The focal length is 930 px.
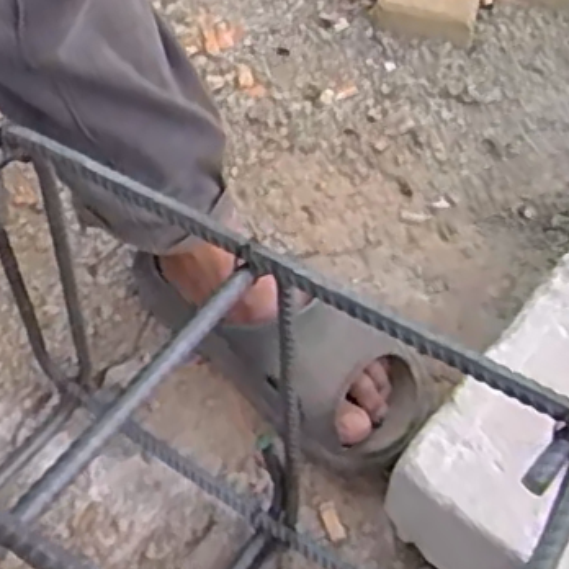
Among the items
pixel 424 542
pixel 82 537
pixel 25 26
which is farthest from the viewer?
pixel 82 537

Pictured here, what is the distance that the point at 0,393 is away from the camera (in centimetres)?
70.4

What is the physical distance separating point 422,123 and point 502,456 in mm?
394

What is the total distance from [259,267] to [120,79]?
19.4 cm

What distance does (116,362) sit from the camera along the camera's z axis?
718 millimetres

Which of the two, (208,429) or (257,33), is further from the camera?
(257,33)

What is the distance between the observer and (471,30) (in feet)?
2.912

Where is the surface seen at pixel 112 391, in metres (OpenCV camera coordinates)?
(-0.121, 0.073, 0.682)

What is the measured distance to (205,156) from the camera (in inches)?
24.26

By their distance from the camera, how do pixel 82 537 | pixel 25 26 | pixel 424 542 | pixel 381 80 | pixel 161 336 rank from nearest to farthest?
pixel 25 26
pixel 424 542
pixel 82 537
pixel 161 336
pixel 381 80

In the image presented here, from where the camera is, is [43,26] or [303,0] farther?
[303,0]

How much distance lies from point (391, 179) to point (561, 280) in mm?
218

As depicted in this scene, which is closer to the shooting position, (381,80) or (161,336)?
(161,336)

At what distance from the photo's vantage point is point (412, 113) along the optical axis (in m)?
0.865

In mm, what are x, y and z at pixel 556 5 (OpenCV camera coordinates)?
(286, -291, 931)

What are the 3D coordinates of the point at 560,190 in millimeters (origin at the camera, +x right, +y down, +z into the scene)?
(240, -81, 793)

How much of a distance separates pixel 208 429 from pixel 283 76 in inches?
14.99

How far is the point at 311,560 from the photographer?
602 millimetres

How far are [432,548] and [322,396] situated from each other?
0.402 ft

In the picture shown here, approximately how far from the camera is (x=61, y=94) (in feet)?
1.800

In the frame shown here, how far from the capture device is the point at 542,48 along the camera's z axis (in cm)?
91.2

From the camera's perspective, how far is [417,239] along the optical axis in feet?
2.516

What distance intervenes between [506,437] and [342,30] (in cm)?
52.1
